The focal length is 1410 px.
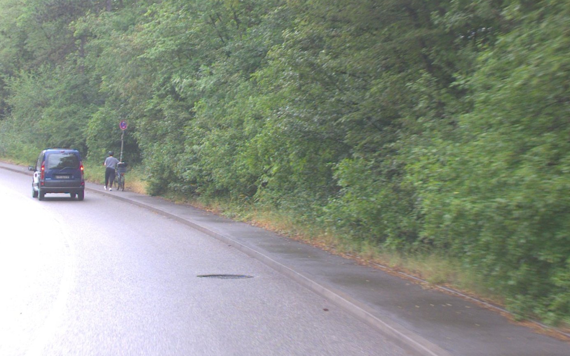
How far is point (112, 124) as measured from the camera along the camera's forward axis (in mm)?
62537

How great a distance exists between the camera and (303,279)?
781 inches

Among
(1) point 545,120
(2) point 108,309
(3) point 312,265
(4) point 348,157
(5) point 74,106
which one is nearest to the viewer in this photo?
(1) point 545,120

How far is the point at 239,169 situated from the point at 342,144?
909 centimetres

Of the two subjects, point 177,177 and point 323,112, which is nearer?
point 323,112

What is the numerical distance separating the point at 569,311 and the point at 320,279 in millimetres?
6353

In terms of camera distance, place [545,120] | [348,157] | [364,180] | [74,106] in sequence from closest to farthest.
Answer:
[545,120]
[364,180]
[348,157]
[74,106]

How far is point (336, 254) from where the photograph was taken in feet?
78.7

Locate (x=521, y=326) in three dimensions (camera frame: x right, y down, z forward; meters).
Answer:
(2.26, 1.41, 13.48)

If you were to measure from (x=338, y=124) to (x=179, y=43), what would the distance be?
65.4 ft

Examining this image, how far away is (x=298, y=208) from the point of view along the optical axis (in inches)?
1315

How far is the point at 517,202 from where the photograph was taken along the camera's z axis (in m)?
13.4

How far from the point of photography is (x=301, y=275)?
20.0 m

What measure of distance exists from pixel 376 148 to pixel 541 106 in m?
12.8

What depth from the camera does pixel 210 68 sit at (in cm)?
4748

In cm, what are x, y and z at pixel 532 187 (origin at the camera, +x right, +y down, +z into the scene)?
(232, 9, 1325)

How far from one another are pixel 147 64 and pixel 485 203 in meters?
36.9

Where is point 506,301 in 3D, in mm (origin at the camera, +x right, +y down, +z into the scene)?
(2419, 1340, 15414)

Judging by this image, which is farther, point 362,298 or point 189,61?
point 189,61

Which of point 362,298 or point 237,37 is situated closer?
point 362,298

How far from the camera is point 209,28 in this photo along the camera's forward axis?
48867 millimetres

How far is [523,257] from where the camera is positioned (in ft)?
44.6

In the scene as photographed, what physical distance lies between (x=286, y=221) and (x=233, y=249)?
4.17 metres
